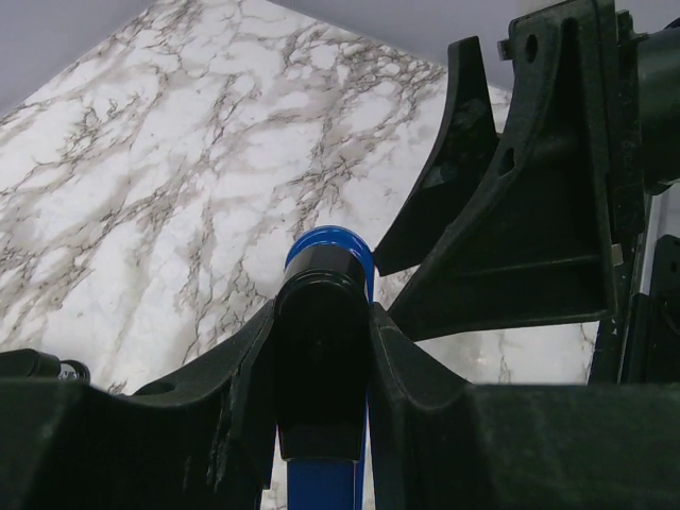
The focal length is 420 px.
[INFO] the surface at (62, 283) depth estimate: 15.5 in
[INFO] distance camera to the surface at (193, 87): 21.1 in
[INFO] depth to the surface at (658, 253): 18.3 in
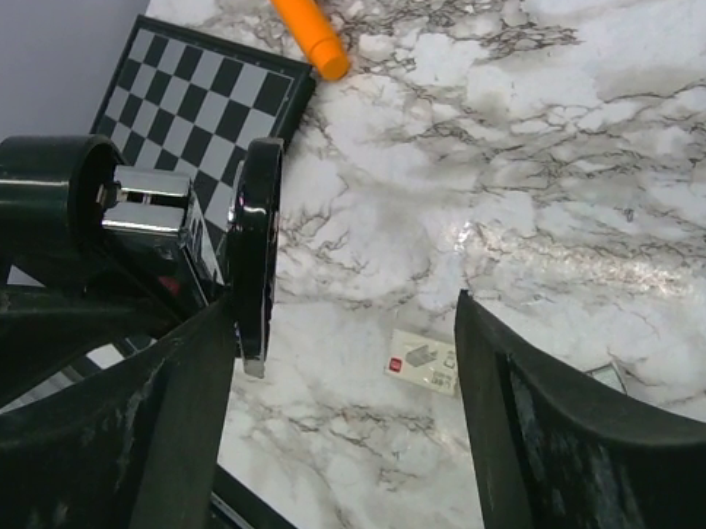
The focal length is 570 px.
[INFO] the surface at (98, 178) depth estimate: 4.8 in
[INFO] distance camera to the surface at (431, 281): 15.3 in
[INFO] depth to the surface at (546, 233): 13.6 in
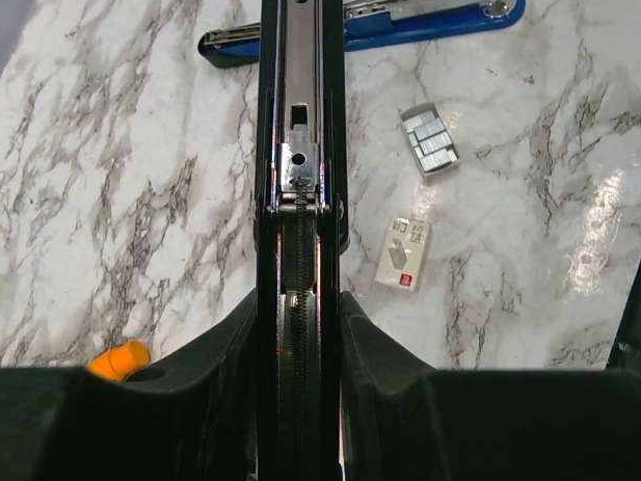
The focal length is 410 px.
[INFO] the surface at (616, 115) depth estimate: 11.8 in
[INFO] distance camera to the surface at (423, 89): 13.6 in
[INFO] depth to the surface at (275, 155): 4.9 in
